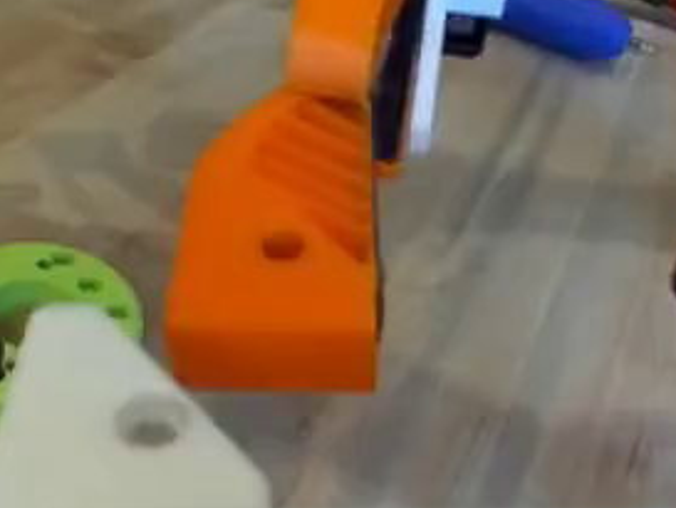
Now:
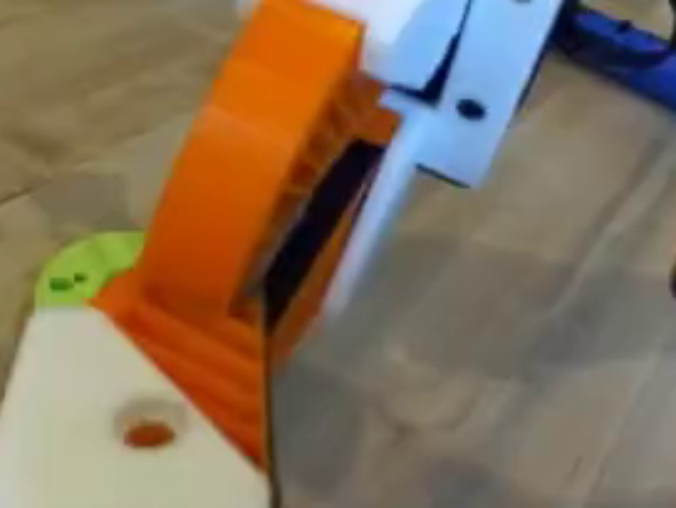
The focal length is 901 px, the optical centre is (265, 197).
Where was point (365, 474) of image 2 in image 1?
[277, 459]
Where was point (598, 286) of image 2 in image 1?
[488, 233]
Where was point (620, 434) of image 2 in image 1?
[523, 378]
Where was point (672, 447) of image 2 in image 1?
[573, 382]
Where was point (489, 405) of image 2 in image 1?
[393, 368]
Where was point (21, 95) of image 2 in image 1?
out of view
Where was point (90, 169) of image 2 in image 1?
out of view
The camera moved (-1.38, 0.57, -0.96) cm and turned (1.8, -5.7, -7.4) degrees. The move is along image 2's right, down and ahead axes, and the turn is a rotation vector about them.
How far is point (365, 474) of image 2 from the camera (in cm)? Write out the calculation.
Same point in image 1: (277, 459)
Lens distortion: small
Corrected for the turn = (277, 459) rotated by (-1.8, 5.7, 7.4) degrees = (331, 496)
Parallax in x = 331 - 365 = -34 px
Pixels from centre = 331 - 265 = 66 px
Depth = (focal length · move right - pixels from centre · move ahead) / parallax = (901 · (-1.38) - 66 · (-0.96)) / (-34) = (-1243.38 - (-63.36)) / (-34) = -1180.02 / (-34) = 34.7 cm
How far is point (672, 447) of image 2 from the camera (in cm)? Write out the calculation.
Same point in image 1: (573, 382)
Lens distortion: small
Corrected for the turn = (573, 382) rotated by (-1.8, 5.7, 7.4) degrees = (650, 466)
Parallax in x = 650 - 672 = -22 px
Pixels from centre = 650 - 265 = 385 px
Depth = (focal length · move right - pixels from centre · move ahead) / parallax = (901 · (-1.38) - 385 · (-0.96)) / (-22) = (-1243.38 - (-369.6)) / (-22) = -873.78 / (-22) = 39.7 cm
